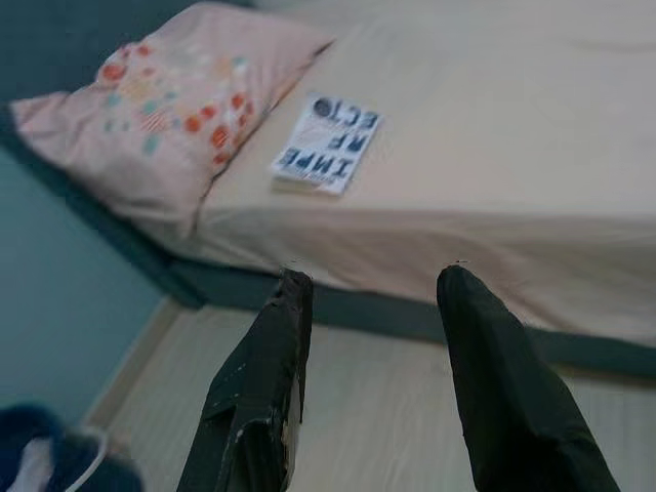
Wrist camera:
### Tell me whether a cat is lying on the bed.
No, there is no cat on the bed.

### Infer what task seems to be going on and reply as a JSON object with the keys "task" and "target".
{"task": "possibly reaching to pick up an item from the bed", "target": "book"}

### Work out how far the booklet at (328, 145) is from the camera's viewpoint. In cm, please.
Approx. 72.2 cm

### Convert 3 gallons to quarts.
12 quarts

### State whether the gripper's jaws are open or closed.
The gripper's jaws are open.

